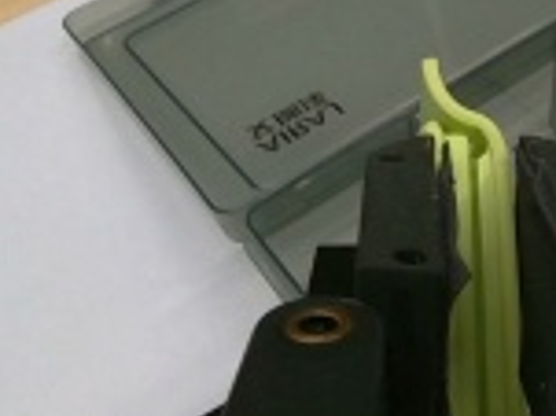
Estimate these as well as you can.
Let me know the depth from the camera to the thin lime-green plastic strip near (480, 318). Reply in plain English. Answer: The estimated depth of the thin lime-green plastic strip near (480, 318) from the camera is 92 mm.
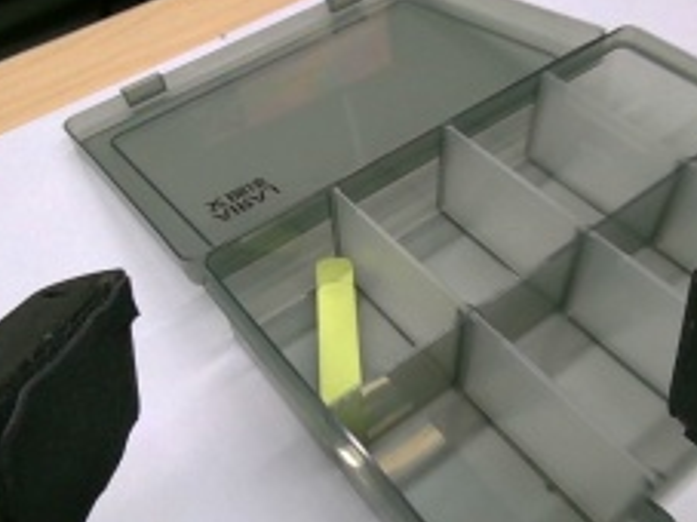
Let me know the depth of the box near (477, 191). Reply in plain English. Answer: The estimated depth of the box near (477, 191) from the camera is 235 mm.
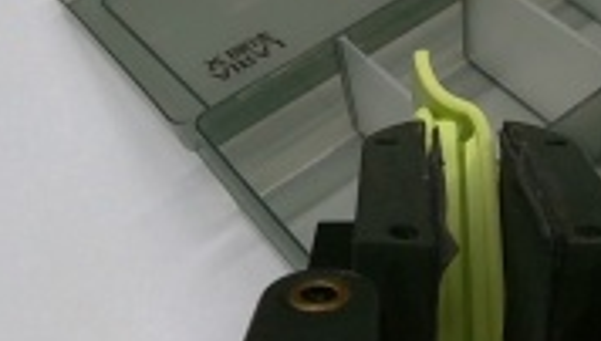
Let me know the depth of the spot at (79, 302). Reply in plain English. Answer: The estimated depth of the spot at (79, 302) from the camera is 223 mm.
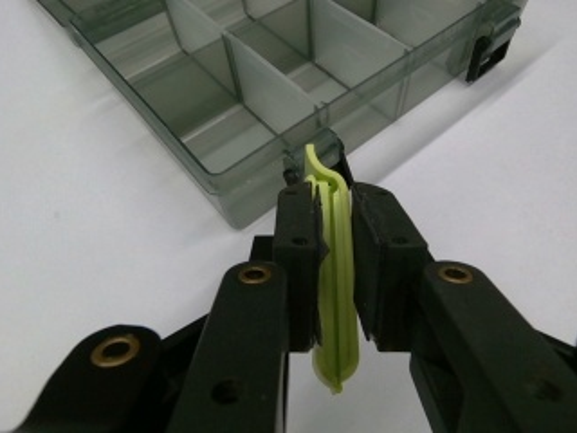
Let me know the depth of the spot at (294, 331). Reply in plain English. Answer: The estimated depth of the spot at (294, 331) from the camera is 81 mm.
